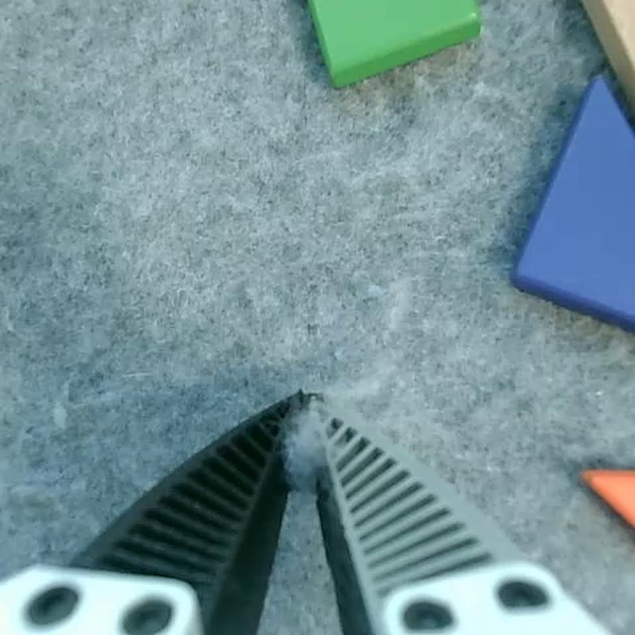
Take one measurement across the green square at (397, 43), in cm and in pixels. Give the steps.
Physical size: about 3.0 cm
Opposite edges: (320, 43), (458, 43)
Apparent size = 458 - 320 = 138 px
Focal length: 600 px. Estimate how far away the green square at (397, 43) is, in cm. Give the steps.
Distance = focal length * physical size / apparent size = 600 * 3.0 / 138 = 13.0 cm
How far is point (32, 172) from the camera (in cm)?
15.3
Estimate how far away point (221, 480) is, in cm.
10.1
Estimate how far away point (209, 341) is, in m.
0.140
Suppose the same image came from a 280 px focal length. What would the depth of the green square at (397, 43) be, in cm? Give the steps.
Distance = focal length * physical size / apparent size = 280 * 3.0 / 138 = 6.1 cm
